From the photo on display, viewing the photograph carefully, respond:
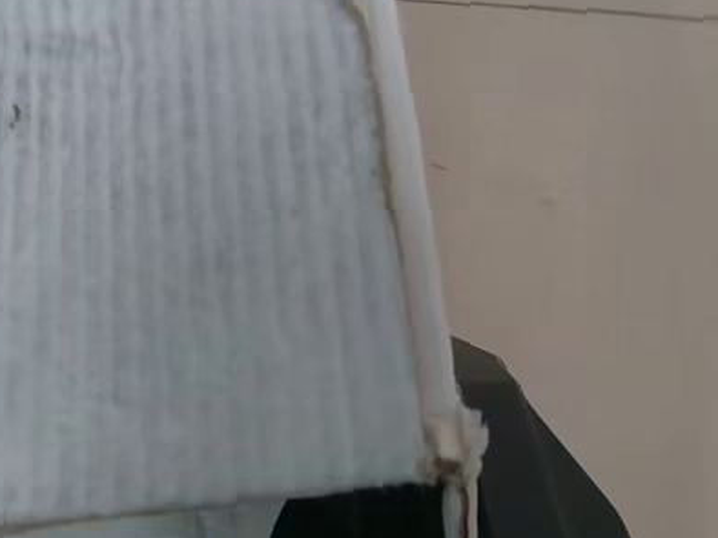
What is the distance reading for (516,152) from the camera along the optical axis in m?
0.17

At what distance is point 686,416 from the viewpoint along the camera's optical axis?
14.0cm

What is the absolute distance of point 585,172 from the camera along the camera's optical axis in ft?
0.54

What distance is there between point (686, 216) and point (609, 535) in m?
0.11

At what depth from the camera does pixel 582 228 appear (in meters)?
0.16

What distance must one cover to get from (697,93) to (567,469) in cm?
13.0

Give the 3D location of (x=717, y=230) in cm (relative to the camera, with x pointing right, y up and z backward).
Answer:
(7.7, 0.8, -15.5)

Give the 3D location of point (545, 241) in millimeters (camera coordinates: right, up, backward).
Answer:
(40, 6, -157)

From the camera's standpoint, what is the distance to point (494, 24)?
0.594 ft

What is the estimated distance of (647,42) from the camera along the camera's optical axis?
0.17 m

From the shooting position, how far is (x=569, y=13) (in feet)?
0.59

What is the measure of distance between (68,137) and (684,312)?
0.13 metres

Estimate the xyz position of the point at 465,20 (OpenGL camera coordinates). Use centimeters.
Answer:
(2.6, 6.2, -18.2)

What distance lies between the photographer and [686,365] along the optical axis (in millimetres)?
144

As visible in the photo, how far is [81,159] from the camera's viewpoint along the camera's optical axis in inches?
2.58
